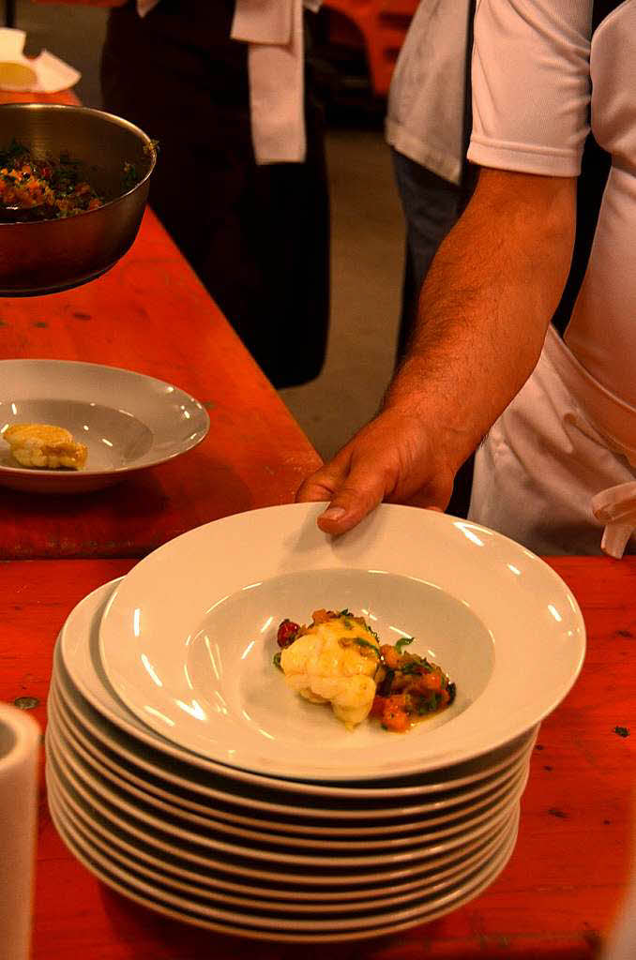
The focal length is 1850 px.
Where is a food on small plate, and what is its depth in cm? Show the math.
Location: (360, 671)
Edges: (278, 638), (446, 706)
Span in the image = sqrt((446 - 278)^2 + (706 - 638)^2) = 181 px
Physical span: about 11.0 cm
Distance from the camera = focal length * physical span / span in the image = 1850 * 11.0 / 181 = 112.4 cm
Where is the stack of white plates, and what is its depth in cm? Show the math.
Location: (280, 761)
Edges: (50, 792), (584, 646)
Span in the image = sqrt((584 - 50)^2 + (792 - 646)^2) = 554 px
Physical span: about 30.5 cm
Distance from the camera = focal length * physical span / span in the image = 1850 * 30.5 / 554 = 101.9 cm
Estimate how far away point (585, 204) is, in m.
1.65
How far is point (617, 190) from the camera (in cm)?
153.8
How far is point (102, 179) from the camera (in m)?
1.32
